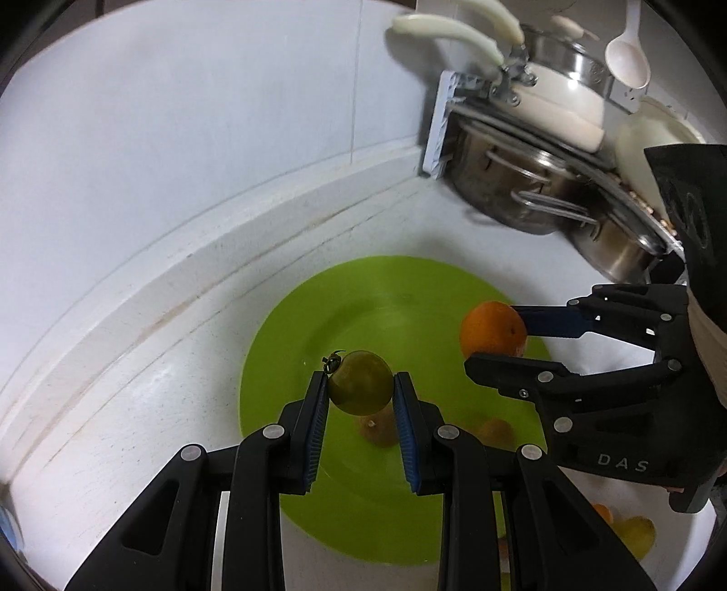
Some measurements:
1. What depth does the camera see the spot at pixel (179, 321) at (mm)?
199 mm.
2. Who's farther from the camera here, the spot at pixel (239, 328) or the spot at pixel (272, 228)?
The spot at pixel (272, 228).
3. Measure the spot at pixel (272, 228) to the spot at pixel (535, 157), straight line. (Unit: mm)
285 mm.
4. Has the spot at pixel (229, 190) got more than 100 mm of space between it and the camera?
Yes.
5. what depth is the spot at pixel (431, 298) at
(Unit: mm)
217 mm.
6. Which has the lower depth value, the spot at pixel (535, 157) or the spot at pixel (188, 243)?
The spot at pixel (188, 243).
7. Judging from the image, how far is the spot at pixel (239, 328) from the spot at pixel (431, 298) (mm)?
153 mm.
